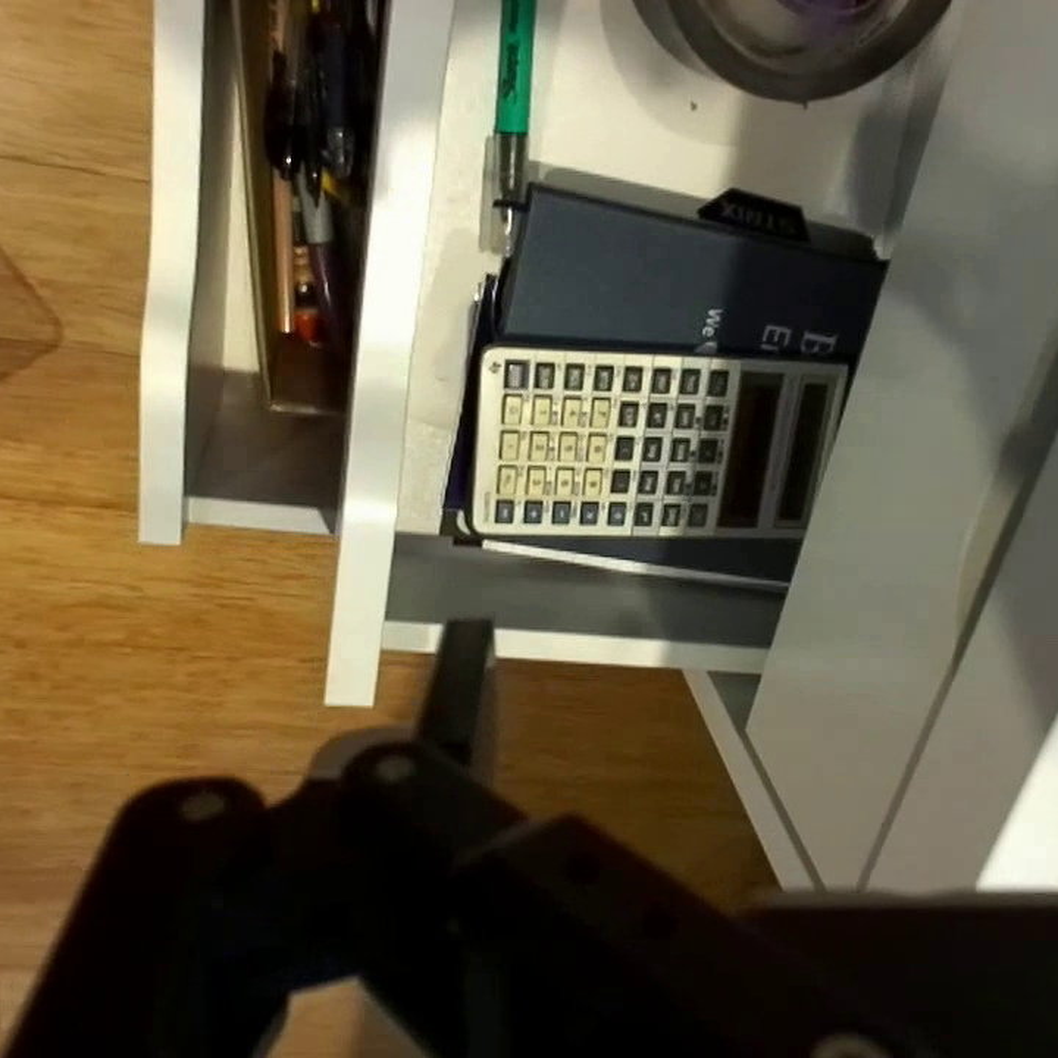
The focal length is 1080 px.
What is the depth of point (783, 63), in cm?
32.7
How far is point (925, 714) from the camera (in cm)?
26.7
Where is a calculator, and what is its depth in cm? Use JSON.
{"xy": [638, 443], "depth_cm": 39.0}
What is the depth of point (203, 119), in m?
0.390
